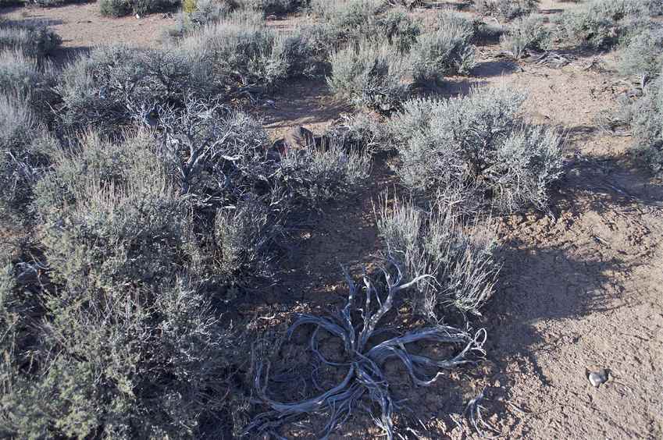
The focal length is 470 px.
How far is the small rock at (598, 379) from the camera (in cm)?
352.3
